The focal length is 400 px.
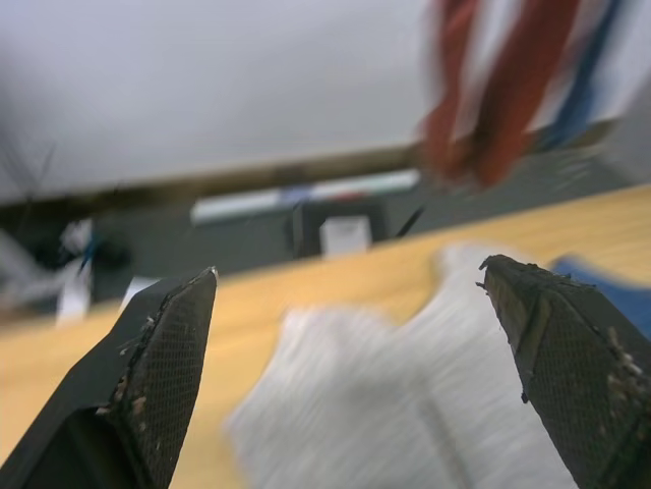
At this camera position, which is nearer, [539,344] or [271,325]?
[539,344]

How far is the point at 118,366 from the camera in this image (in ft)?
0.200

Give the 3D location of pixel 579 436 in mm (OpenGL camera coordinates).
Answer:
(45, -34, -70)

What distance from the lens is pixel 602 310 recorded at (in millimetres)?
70

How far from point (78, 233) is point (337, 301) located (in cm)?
97.3

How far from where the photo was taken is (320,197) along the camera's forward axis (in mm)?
1078

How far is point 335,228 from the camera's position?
0.983 metres

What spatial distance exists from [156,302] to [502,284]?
77mm

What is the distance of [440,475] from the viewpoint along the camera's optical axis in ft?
0.537

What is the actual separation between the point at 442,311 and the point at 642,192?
0.158 m

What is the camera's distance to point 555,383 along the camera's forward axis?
0.076 metres

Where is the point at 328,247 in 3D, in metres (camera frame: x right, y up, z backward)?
(0.012, -0.012, -0.950)

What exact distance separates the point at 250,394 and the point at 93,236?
38.38 inches

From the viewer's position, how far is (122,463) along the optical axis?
0.062 meters

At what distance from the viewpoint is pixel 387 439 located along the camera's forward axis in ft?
0.570

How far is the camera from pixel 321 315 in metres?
0.214

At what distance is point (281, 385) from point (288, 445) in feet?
0.087

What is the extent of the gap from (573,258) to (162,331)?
23.5 centimetres

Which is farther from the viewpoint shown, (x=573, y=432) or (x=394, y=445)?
(x=394, y=445)

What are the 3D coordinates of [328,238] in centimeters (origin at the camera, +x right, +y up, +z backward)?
(1.2, 0.7, -96.4)
